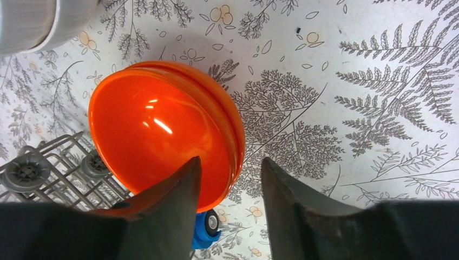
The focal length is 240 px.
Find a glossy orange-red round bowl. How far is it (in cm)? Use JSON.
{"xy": [164, 118], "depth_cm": 18.6}
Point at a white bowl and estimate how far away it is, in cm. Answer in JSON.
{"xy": [26, 14], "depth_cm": 12.5}
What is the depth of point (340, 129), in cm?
18.2
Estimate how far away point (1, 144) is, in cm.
36.2
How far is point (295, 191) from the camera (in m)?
0.088
